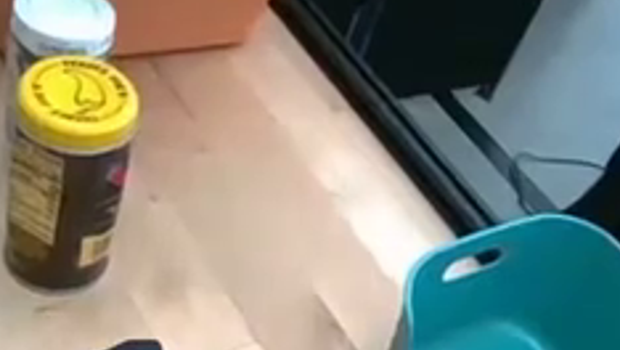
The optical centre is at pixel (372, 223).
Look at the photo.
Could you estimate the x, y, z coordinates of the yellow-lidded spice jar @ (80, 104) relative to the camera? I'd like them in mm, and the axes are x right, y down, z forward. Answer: (-121, -49, 351)
